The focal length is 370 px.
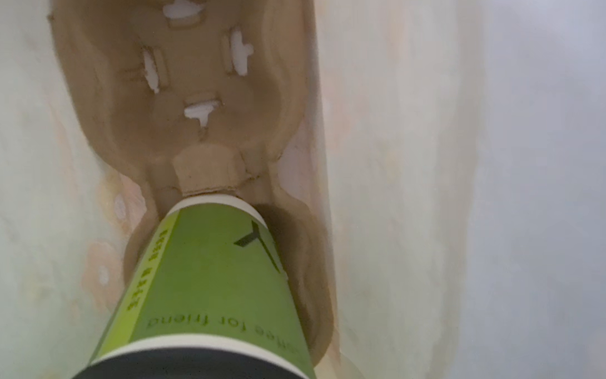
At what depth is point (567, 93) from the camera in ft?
0.692

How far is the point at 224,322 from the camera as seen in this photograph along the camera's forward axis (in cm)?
9.9

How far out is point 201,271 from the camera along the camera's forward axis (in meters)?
0.120

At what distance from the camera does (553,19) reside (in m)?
0.201

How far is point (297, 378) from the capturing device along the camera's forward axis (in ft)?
0.305

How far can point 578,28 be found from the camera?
0.204 meters

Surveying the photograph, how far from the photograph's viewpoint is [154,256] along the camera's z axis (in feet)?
0.473

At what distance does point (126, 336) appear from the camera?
0.092m

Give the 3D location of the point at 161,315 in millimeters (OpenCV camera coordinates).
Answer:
(-40, 34, 99)

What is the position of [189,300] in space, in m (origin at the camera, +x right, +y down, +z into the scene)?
(-0.034, 0.031, 0.105)

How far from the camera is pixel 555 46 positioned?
0.204 m
